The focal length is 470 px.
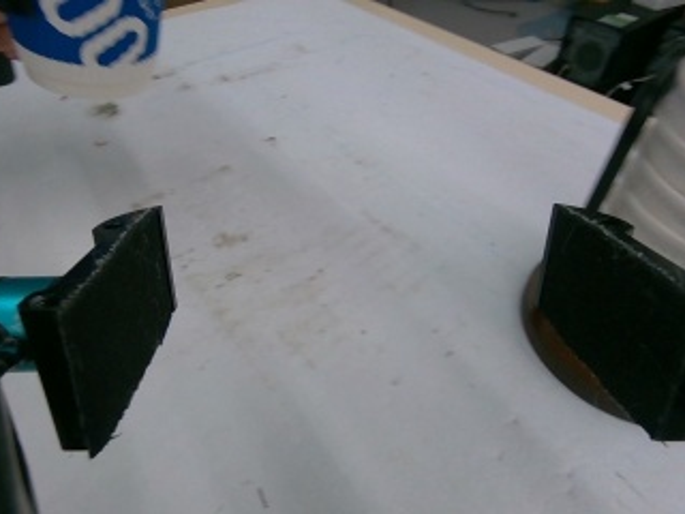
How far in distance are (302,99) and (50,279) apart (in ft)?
1.208

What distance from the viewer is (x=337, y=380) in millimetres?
226

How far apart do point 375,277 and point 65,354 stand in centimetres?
21.5

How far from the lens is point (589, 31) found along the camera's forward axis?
1.383m

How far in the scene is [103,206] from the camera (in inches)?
12.15

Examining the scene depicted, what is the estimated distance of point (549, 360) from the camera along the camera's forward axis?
0.230 m

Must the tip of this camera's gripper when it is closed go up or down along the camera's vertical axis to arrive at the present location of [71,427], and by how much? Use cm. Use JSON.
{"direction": "down", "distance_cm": 2.0}

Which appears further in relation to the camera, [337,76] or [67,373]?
[337,76]

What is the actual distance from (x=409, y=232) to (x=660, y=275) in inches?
8.79

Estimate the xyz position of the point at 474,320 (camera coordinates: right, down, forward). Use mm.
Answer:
(70, 34, 253)

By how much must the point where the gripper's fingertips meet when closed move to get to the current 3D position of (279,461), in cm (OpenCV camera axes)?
(-3.0, 8.1, 8.5)

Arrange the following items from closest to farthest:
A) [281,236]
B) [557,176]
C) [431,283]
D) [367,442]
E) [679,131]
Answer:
1. [679,131]
2. [367,442]
3. [431,283]
4. [281,236]
5. [557,176]

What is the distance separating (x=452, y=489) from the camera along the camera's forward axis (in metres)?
0.193

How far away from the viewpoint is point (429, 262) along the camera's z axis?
11.08 inches

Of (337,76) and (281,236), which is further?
(337,76)

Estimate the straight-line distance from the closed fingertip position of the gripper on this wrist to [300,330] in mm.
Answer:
138

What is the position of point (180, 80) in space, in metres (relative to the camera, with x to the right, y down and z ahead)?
(-0.155, -0.170, 0.439)

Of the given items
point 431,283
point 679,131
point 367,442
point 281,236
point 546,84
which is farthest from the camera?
point 546,84

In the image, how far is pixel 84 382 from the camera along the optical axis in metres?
0.069

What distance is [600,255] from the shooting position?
0.295 ft

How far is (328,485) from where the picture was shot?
0.631 feet

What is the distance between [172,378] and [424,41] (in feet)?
1.468

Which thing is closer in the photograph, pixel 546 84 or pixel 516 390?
pixel 516 390

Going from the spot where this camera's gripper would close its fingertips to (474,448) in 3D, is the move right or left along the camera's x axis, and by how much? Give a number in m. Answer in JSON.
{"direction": "right", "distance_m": 0.054}

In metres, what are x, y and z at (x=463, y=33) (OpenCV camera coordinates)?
(0.567, -1.053, 2.209)

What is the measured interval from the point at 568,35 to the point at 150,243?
1667 millimetres

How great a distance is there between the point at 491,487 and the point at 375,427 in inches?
2.06
